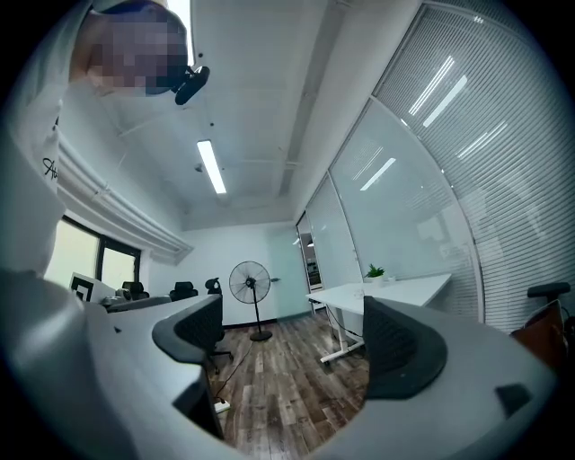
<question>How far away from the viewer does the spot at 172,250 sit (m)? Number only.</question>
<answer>2.65</answer>
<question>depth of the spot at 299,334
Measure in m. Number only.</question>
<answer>1.97</answer>
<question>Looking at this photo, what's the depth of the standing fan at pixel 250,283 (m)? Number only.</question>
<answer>2.36</answer>
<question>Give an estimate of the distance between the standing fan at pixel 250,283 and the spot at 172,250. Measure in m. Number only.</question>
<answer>2.13</answer>
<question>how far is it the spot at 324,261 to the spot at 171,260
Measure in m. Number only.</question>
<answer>3.35</answer>
